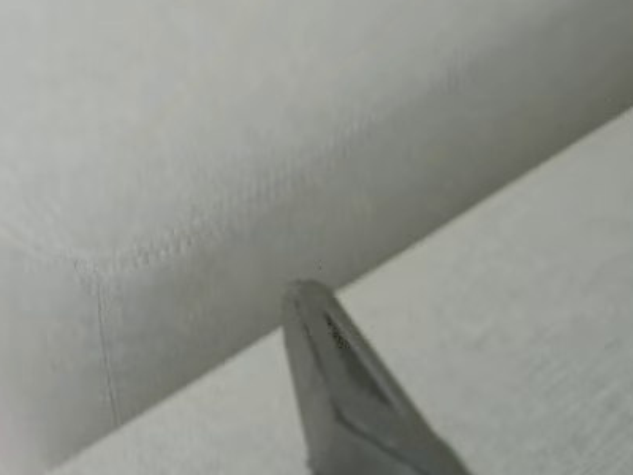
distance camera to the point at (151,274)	40.4 cm
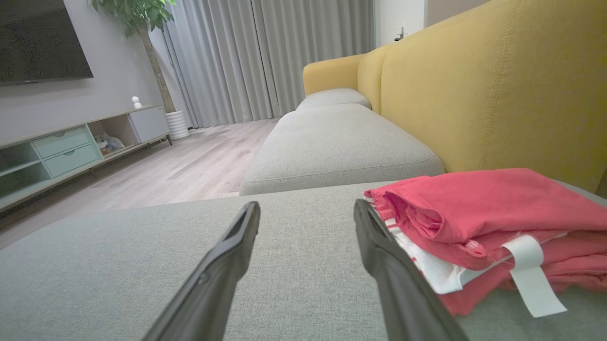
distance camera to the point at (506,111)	45.2 cm
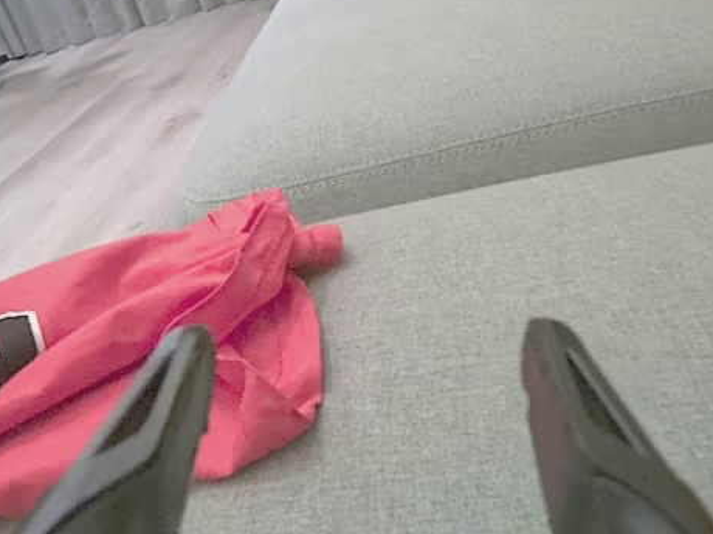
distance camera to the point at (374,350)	27.0 cm
